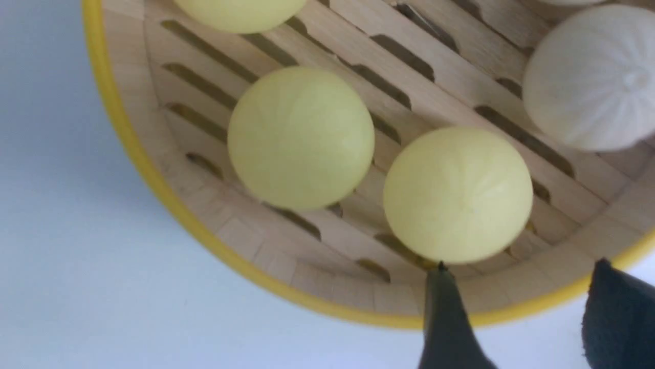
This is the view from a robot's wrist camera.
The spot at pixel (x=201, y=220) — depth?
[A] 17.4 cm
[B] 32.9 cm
[A]
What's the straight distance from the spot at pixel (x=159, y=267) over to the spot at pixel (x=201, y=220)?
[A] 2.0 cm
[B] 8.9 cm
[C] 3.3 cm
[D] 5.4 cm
[B]
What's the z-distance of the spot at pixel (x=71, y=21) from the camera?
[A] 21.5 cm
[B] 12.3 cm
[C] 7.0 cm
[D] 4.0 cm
[A]
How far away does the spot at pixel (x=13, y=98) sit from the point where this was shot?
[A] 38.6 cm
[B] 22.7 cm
[B]
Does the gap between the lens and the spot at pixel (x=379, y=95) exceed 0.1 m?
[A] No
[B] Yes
[B]
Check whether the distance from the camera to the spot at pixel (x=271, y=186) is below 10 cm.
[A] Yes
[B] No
[B]
